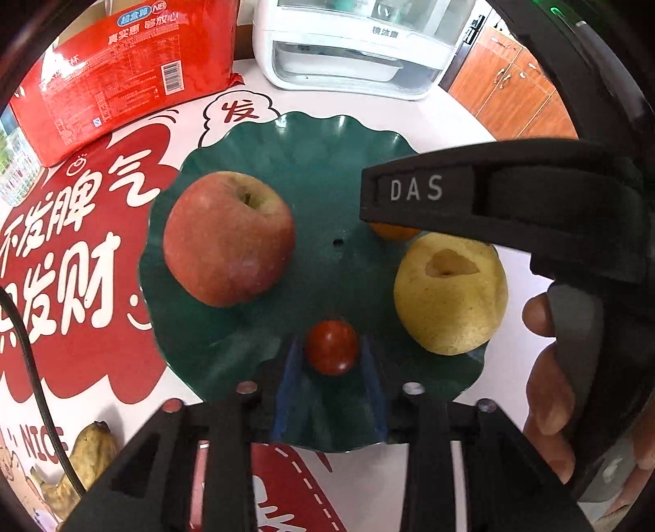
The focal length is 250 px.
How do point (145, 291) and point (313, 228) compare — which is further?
point (313, 228)

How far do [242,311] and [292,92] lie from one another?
0.268 meters

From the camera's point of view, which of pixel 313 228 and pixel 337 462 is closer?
pixel 337 462

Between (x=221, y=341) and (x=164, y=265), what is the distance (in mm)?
53

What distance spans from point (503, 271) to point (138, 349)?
21.5 centimetres

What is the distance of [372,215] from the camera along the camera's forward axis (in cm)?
7.3

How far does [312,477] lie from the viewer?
0.111 metres

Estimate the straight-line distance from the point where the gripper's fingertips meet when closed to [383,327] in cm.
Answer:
3.7

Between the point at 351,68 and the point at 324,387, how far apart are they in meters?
0.337

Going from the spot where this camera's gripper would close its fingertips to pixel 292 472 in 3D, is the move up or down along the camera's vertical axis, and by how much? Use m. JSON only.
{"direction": "down", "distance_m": 0.076}

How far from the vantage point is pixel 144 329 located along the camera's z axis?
0.123m

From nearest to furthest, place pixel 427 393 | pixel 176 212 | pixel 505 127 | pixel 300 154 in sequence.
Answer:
pixel 427 393, pixel 176 212, pixel 300 154, pixel 505 127

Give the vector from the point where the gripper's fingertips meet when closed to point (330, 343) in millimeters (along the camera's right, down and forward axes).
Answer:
(2, -5, -18)

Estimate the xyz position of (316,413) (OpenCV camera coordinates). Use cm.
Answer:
(-0.5, 6.7, 11.2)

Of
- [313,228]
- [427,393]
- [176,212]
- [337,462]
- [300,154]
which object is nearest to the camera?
[427,393]

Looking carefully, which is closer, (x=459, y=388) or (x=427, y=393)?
(x=427, y=393)

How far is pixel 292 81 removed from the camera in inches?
9.15

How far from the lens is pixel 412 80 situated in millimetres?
260

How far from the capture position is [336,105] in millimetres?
245

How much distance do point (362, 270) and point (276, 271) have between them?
0.208 feet

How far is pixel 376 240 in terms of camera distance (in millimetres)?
166

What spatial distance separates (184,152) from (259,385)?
20.8cm

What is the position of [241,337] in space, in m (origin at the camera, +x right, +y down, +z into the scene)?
(-0.045, 0.032, 0.125)

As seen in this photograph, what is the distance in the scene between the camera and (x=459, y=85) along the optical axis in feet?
4.162

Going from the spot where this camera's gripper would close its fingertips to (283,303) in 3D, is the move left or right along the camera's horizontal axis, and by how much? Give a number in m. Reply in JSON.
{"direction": "left", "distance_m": 0.024}

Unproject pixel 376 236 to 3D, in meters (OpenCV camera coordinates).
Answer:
(0.034, -0.028, 0.168)

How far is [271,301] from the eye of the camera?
138mm
